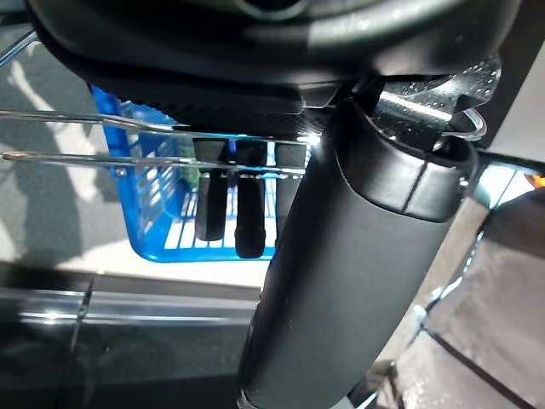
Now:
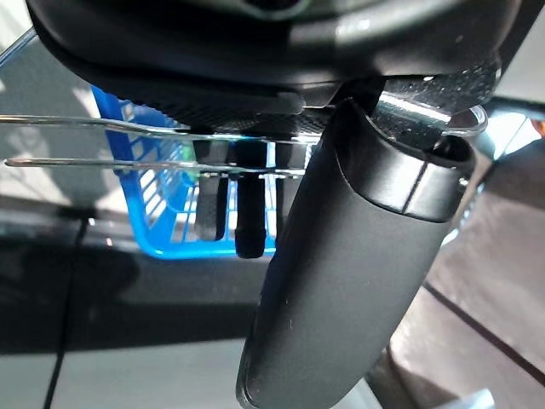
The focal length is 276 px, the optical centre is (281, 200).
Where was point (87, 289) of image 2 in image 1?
[83, 371]
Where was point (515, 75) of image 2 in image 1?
[507, 134]
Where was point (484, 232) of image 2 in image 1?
[488, 280]
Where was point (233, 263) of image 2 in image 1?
[243, 329]
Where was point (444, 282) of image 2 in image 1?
[456, 336]
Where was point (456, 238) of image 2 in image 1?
[460, 284]
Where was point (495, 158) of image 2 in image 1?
[491, 206]
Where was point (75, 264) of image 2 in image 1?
[73, 344]
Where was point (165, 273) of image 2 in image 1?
[171, 346]
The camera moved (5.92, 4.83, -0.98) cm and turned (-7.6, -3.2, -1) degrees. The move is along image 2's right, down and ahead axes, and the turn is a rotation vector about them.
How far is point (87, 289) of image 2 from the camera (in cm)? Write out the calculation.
Same point in image 1: (83, 371)
Lens distortion: small
Without the rotation = (83, 371) rotated by (7.6, 3.2, 1) degrees = (115, 316)
Shift in x = 115 - 87 = 28 px
Pixels from centre = 115 - 281 = -166 px
Depth = (focal length * move right - pixels from centre * move ahead) / shift = (276 * 5.92 - (-166) * (-0.98)) / 28 = (1633.92 - 162.68) / 28 = 1471.24 / 28 = 52.5 cm
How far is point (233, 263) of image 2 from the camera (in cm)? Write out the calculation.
Same point in image 1: (243, 329)
Lens distortion: small
Without the rotation = (243, 329) rotated by (7.6, 3.2, 1) degrees = (258, 286)
Shift in x = 258 - 233 = 25 px
Pixels from centre = 258 - 281 = -23 px
Depth = (focal length * move right - pixels from centre * move ahead) / shift = (276 * 5.92 - (-23) * (-0.98)) / 25 = (1633.92 - 22.54) / 25 = 1611.38 / 25 = 64.5 cm
